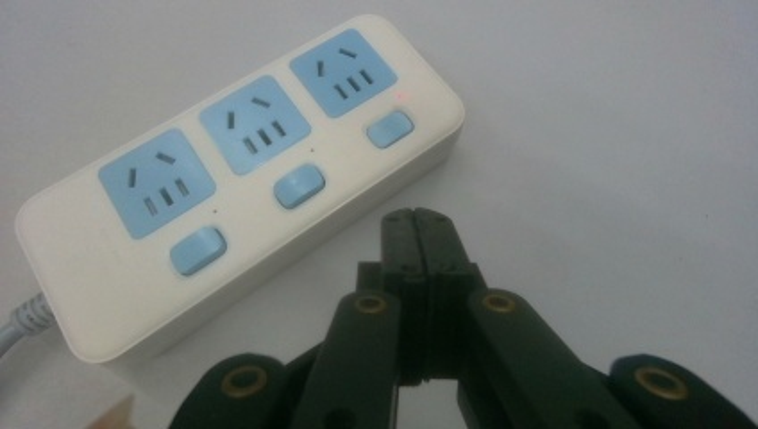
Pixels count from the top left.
**Question:** With the gripper opened to 4 centimeters, will the white power strip fit between the fingers? Answer yes or no.
**Answer:** No.

**Question:** How far is the white power strip from me, looking through this camera? In cm, please.
**Answer:** 13.7 centimeters.

**Question:** So how long's the white power strip? In cm, please.
**Answer:** 16.5 centimeters.

